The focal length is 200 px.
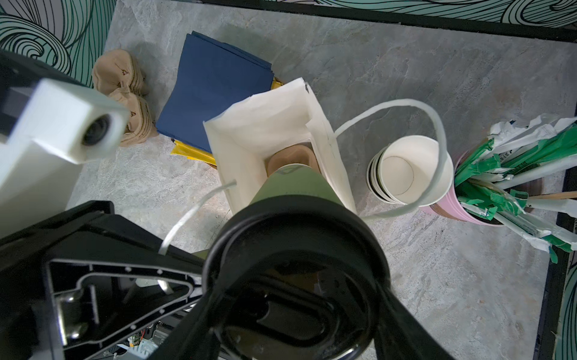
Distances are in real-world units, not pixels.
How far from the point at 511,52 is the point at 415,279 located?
0.47 m

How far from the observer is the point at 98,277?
0.11 m

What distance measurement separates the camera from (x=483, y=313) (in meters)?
0.38

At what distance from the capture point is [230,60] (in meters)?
0.42

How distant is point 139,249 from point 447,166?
318 mm

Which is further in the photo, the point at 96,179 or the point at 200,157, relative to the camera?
the point at 96,179

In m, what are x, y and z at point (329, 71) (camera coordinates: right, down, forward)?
(0.074, -0.226, 0.464)

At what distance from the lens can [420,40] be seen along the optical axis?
43.9cm

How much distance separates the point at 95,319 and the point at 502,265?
576 mm

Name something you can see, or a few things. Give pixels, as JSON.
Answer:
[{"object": "brown pulp tray", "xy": [290, 159]}]

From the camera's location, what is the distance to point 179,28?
0.54m

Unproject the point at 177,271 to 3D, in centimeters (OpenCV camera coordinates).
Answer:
(-7.2, 5.3, 12.1)

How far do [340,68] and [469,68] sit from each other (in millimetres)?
261

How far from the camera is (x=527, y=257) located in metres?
0.38

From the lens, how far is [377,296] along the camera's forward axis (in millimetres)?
82

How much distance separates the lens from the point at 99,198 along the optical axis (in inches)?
21.06

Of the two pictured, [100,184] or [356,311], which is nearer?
[356,311]
